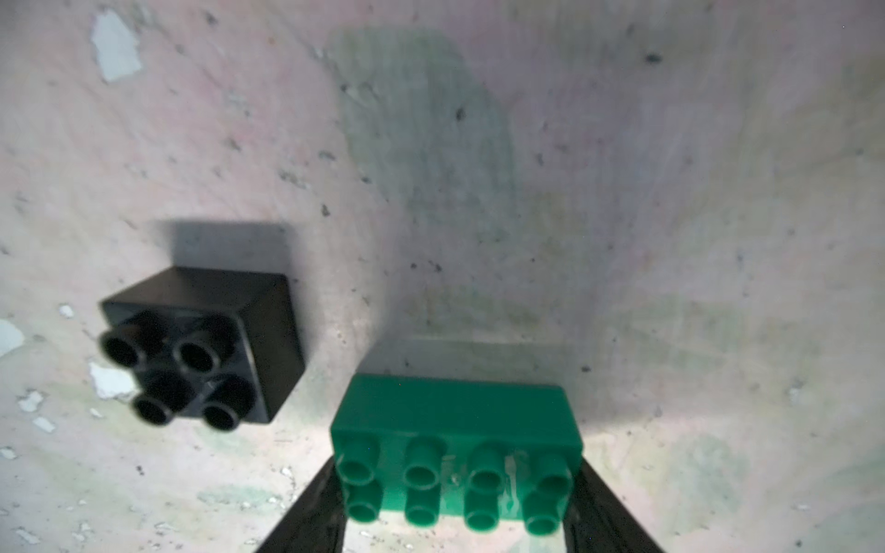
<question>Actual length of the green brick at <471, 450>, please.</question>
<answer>2.4 inches or so.</answer>
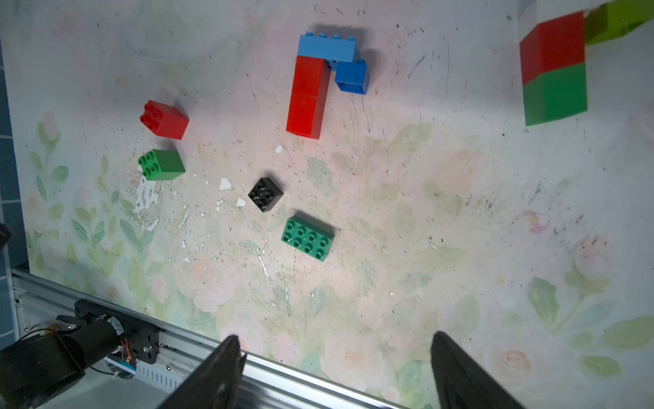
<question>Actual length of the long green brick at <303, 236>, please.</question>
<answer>2.5 inches or so.</answer>
